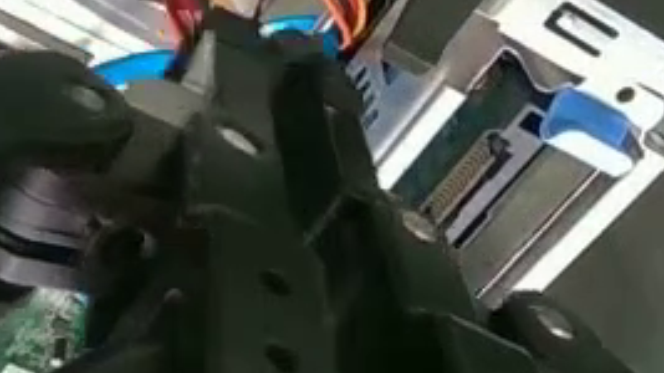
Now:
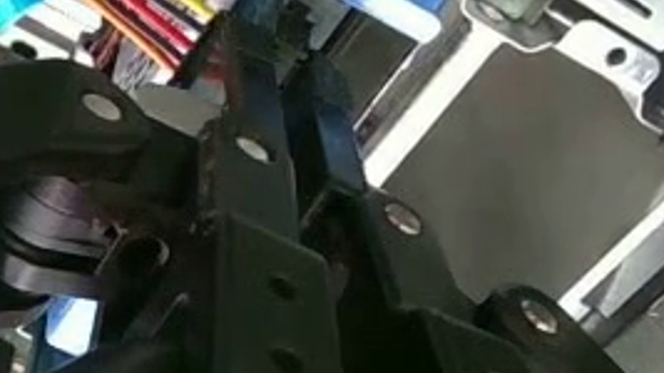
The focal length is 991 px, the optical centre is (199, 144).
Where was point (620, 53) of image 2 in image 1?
out of view
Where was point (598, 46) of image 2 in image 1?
out of view
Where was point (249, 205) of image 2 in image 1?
on the gripper
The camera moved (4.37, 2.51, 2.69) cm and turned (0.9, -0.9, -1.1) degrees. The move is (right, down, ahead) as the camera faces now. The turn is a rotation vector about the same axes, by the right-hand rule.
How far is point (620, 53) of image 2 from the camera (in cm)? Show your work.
Same point in image 1: out of view, so can't triangulate
Depth by eye ≈ 15.5 cm
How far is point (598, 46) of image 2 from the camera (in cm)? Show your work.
Same point in image 1: out of view, so can't triangulate
Depth by eye ≈ 15.5 cm
